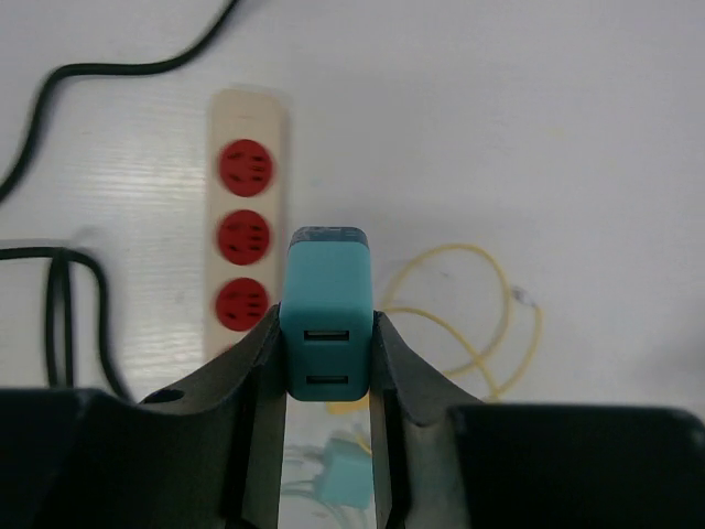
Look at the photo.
Input: Estimate the teal plug's real width, not how big it looks in the image.
Output: About 2.6 cm.
Input: wondering how long the teal plug is
Output: Roughly 5.6 cm.
Input: What's the straight distance from the teal plug at pixel x=326, y=331 over to the beige power strip at pixel x=249, y=176?
Output: 18.5 cm
Input: depth from camera for the teal plug
Output: 12.0 cm.
